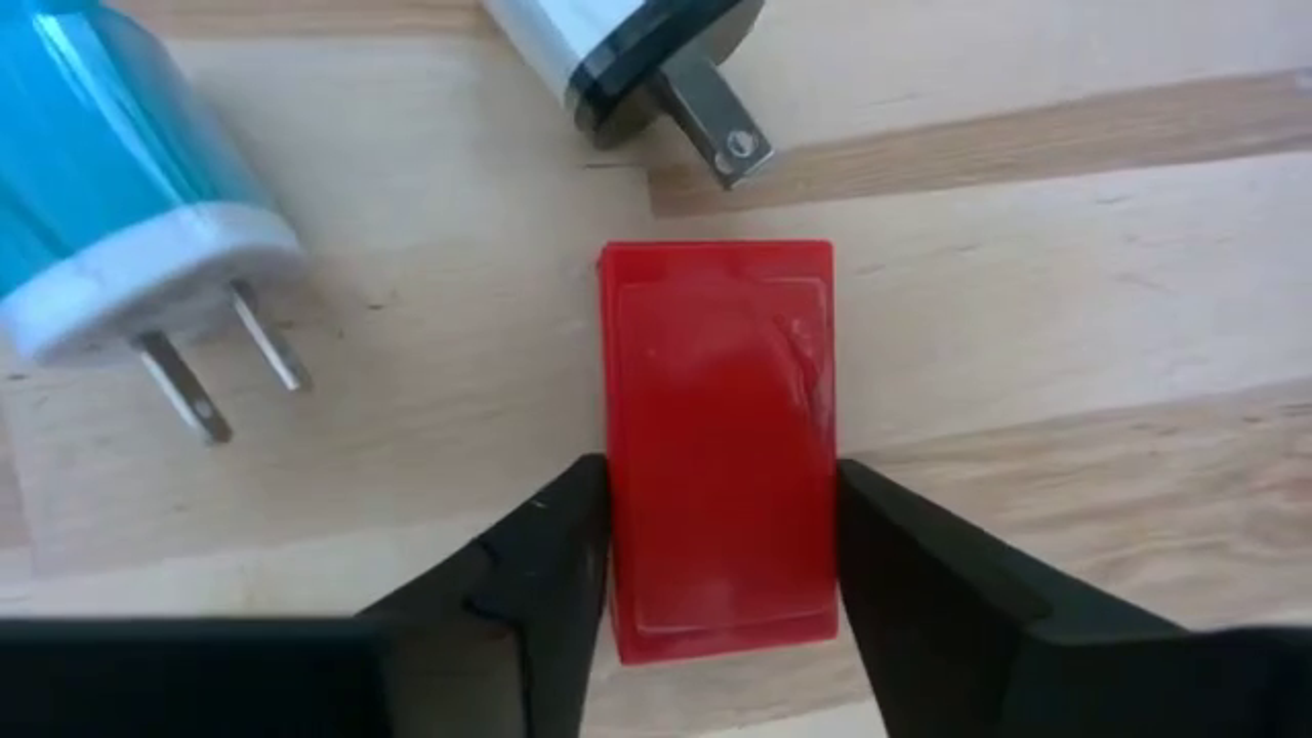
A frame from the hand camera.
Question: Which would the camera see as farther away: the teal plug-in charger or the red flat rectangle?
A) the red flat rectangle
B) the teal plug-in charger
Answer: A

Question: The red flat rectangle: how long?
A) 6 cm
B) 3 cm
Answer: A

Question: I'm about to grab the red flat rectangle. How wide is it?
A) 3 cm
B) 7 cm
Answer: A

